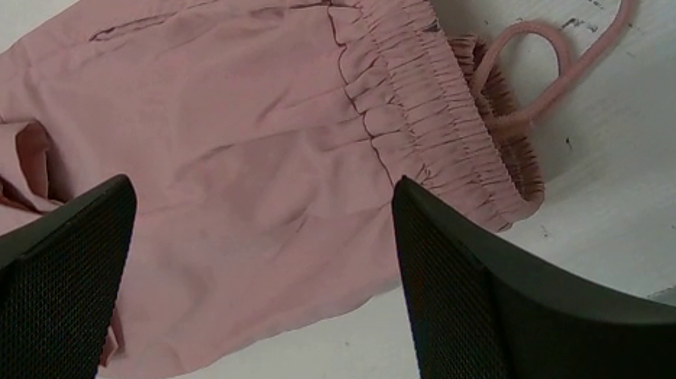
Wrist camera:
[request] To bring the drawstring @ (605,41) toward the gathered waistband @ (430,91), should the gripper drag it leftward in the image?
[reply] yes
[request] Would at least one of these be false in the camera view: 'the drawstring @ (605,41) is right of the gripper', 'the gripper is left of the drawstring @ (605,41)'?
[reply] no
